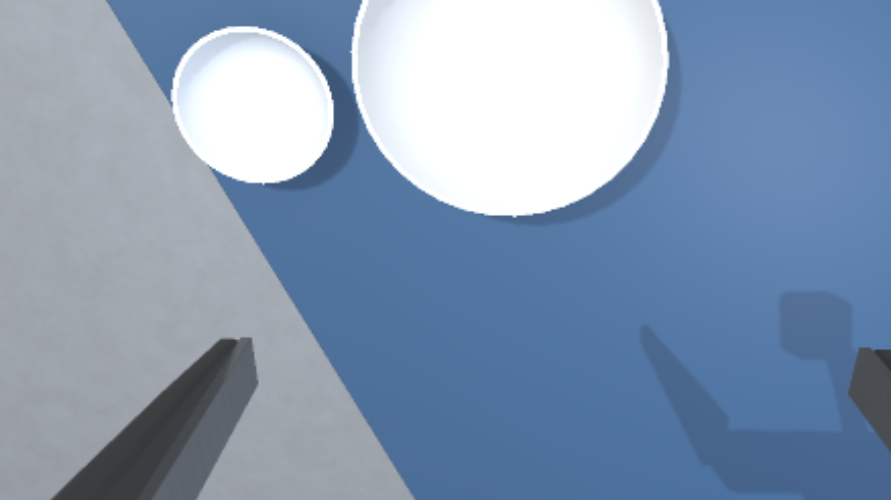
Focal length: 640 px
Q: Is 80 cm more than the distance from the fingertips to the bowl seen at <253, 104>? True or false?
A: true
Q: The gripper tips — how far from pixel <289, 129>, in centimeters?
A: about 35.7 cm
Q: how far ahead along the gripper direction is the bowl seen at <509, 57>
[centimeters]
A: about 32.0 cm
